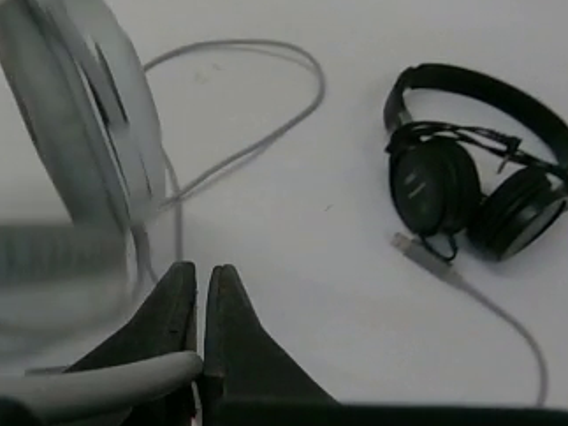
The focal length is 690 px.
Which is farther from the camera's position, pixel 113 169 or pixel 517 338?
pixel 517 338

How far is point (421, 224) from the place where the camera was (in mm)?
493

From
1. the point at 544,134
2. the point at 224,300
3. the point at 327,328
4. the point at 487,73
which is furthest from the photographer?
the point at 487,73

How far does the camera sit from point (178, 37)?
56.7 centimetres

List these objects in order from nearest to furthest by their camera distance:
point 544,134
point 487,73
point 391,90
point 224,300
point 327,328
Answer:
point 224,300, point 327,328, point 391,90, point 544,134, point 487,73

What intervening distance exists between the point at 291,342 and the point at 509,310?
0.523ft

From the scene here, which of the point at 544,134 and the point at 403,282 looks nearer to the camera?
the point at 403,282

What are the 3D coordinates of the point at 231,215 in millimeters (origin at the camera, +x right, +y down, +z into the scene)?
(-38, 2, 494)

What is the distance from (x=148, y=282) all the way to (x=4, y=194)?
12.0 cm

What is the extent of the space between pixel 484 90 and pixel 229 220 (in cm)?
24.8

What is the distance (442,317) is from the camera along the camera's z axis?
0.48m

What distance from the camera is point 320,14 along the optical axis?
0.61 meters

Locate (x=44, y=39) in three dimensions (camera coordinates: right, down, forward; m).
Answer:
(-0.092, -0.067, 0.258)

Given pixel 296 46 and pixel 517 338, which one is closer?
pixel 517 338

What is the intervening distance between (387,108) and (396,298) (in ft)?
0.48

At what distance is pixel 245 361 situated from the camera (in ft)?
0.30

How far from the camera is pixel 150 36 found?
56.2 cm

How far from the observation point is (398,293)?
488 millimetres

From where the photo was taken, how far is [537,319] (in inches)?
19.62

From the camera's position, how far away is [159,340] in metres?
0.10

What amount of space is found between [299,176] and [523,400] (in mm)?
215

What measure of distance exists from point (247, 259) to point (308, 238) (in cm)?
4.8

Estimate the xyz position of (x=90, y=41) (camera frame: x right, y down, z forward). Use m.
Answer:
(-0.074, -0.066, 0.257)
